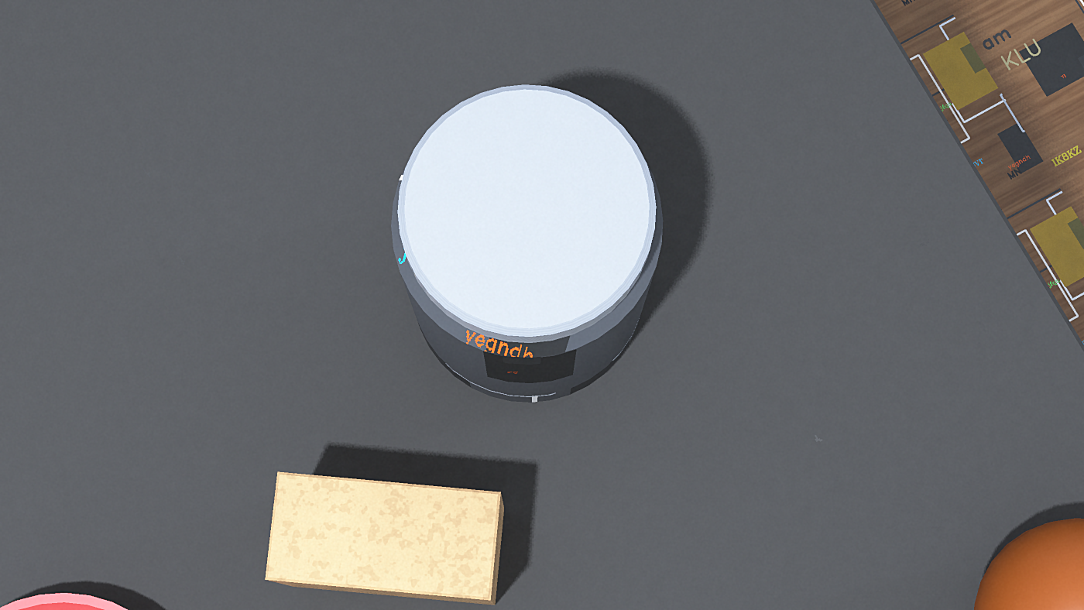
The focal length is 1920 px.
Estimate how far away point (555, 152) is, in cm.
53.5
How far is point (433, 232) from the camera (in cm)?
53.0
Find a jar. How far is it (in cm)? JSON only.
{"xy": [527, 241], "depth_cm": 53.0}
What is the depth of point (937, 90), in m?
1.45
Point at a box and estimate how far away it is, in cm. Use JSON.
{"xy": [385, 538], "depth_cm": 57.3}
